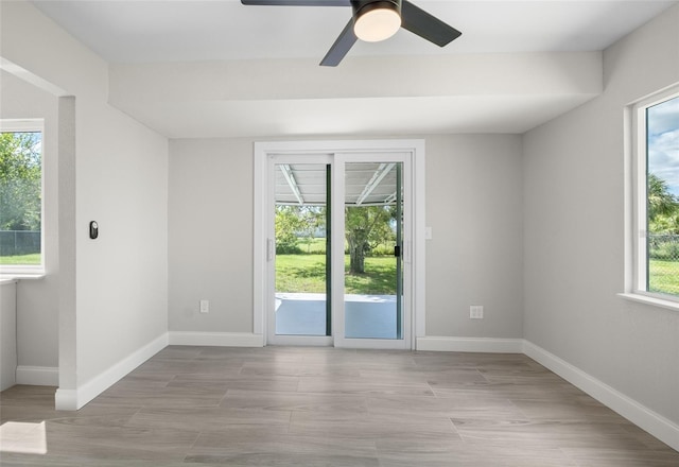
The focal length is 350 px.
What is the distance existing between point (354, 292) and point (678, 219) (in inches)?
101

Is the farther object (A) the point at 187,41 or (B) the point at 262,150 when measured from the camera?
(B) the point at 262,150

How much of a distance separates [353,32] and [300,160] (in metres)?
2.16

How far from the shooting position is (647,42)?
217 centimetres

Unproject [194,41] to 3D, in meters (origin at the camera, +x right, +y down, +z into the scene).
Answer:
(-0.99, -1.31, 2.42)

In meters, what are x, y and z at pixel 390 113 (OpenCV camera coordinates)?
(0.42, -0.98, 2.90)

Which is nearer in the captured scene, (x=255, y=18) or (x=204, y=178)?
(x=255, y=18)

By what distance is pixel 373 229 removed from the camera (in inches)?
146

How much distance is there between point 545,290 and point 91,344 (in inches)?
147

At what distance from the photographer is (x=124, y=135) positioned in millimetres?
2955

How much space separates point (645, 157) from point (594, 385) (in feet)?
5.35

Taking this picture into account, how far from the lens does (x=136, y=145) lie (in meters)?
3.13

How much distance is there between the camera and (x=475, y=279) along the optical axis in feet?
11.7

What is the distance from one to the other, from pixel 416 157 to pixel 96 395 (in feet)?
11.0

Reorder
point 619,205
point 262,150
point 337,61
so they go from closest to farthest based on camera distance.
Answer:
point 337,61 → point 619,205 → point 262,150

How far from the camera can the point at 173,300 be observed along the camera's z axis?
3.72 m

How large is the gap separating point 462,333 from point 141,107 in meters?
3.52

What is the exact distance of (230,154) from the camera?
3.68m

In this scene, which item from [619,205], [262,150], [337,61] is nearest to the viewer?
[337,61]

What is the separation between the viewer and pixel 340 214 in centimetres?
369

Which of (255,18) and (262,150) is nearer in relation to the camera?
(255,18)

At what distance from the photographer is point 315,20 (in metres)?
2.18

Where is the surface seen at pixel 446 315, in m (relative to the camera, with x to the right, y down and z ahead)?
(1.08, 0.83, 3.58)
